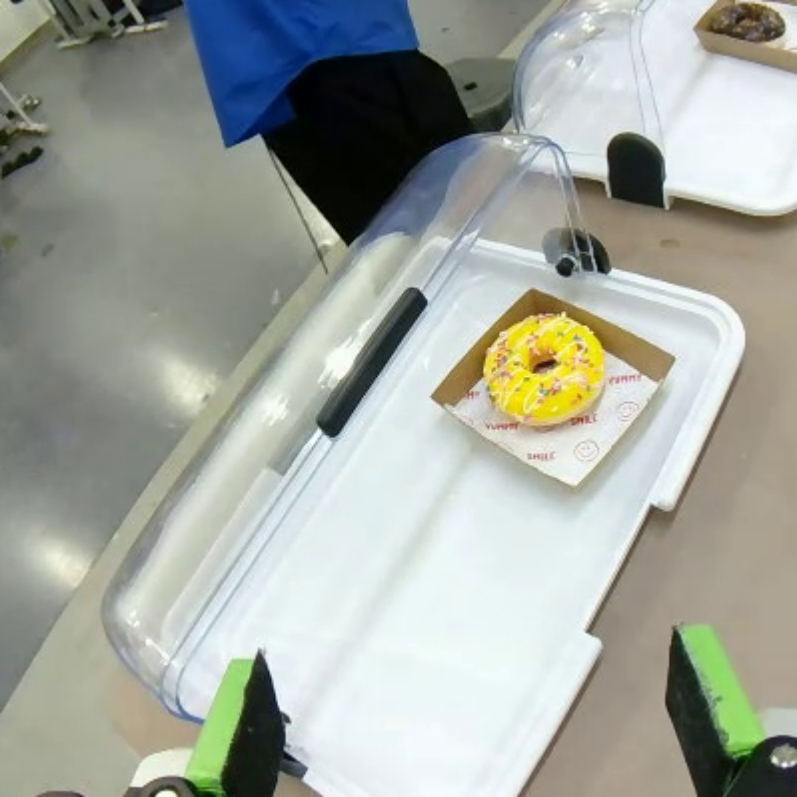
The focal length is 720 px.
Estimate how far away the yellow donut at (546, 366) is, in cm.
55.2
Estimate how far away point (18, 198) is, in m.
3.168
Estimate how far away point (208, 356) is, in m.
2.083
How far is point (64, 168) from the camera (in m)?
3.143
